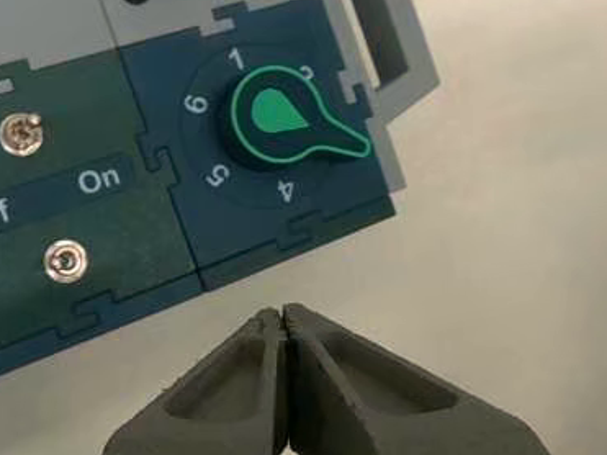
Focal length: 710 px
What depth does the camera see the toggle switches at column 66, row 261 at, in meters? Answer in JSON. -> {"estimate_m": 0.274}
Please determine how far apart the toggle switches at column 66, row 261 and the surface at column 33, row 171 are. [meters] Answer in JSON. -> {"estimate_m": 0.038}
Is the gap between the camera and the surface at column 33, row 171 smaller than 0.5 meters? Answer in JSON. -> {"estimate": true}
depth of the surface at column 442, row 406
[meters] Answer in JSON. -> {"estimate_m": 0.093}
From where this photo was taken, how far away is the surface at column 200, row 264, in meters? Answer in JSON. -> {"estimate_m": 0.298}
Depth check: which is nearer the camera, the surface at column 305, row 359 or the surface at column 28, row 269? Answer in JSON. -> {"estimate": "surface at column 305, row 359"}
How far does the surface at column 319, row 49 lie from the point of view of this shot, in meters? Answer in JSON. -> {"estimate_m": 0.326}
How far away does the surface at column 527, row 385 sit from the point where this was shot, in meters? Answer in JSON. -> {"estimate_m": 0.472}
